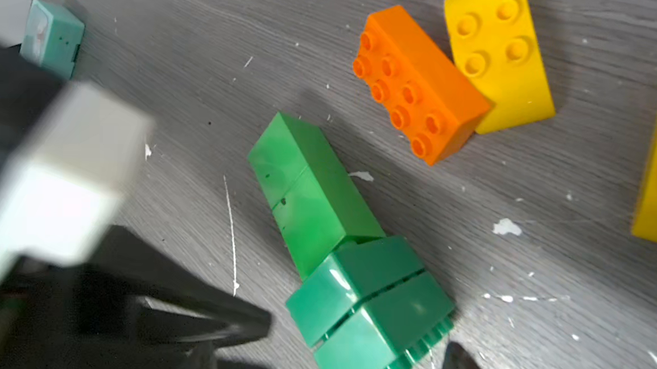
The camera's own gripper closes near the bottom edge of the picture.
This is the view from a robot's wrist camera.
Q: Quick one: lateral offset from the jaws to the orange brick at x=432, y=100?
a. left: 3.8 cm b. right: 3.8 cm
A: b. right: 3.8 cm
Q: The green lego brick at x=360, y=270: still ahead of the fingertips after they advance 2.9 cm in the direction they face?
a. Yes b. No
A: a. Yes
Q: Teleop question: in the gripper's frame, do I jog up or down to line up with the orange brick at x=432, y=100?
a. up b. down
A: a. up
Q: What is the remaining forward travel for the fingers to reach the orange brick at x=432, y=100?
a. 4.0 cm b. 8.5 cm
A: b. 8.5 cm
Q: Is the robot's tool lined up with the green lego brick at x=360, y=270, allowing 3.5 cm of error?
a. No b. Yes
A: b. Yes
